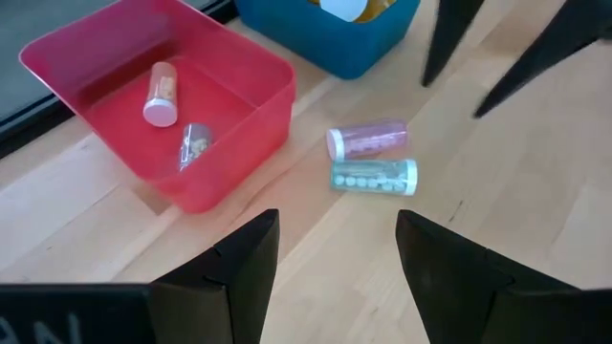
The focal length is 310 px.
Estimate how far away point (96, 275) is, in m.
0.21
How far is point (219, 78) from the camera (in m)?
0.31
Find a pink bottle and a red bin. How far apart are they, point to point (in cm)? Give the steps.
Pink bottle: at (367, 140), depth ≈ 24.8 cm
Red bin: at (251, 62), depth ≈ 25.6 cm
Offset in the image plane ≈ 11.6 cm
Depth offset = 25.6 − 24.8 = 0.8 cm
Total distance = √(offset in the image plane² + depth offset²) = √(11.6² + 0.8²) = 11.6 cm
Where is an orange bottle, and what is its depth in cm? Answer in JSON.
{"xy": [160, 94], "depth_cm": 26.8}
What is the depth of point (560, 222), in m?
0.23
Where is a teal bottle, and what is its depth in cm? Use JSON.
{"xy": [373, 178], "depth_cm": 23.5}
